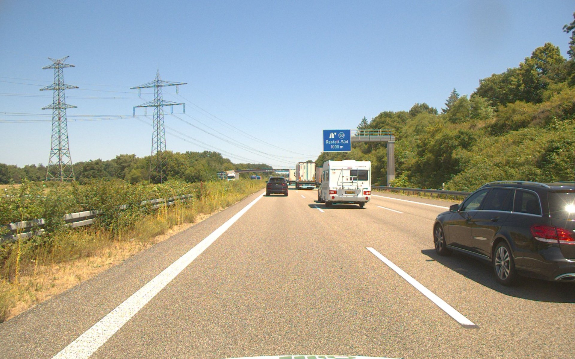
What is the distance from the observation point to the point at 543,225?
6.28 m

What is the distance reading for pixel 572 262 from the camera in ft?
18.1

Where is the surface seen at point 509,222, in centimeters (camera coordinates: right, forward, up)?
(321, 716, -65)

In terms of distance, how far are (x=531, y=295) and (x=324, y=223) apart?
418 inches

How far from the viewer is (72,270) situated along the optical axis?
7.89 metres

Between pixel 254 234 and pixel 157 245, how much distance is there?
3.15 m

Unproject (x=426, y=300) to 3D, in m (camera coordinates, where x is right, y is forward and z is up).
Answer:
(1.72, 6.19, -1.52)

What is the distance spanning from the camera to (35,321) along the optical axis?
5.19 m

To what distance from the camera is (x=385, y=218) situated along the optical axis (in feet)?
61.9

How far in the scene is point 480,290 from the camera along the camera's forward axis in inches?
266

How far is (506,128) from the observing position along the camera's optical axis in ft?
165

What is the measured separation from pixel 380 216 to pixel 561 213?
45.2ft

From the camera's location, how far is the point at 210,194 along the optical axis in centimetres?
2573

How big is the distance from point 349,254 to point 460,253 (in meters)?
2.17

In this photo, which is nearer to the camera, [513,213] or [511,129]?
[513,213]

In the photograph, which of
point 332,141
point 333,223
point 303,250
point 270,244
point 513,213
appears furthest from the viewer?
point 332,141

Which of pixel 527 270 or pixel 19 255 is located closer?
pixel 527 270

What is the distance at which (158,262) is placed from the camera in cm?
873

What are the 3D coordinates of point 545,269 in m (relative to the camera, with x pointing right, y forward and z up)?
(3.24, 6.19, -1.14)

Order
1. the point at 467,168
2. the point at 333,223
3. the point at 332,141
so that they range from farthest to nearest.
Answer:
the point at 332,141 → the point at 467,168 → the point at 333,223

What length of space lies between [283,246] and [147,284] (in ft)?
14.8

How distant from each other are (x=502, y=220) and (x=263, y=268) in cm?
391

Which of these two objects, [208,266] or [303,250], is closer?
[208,266]
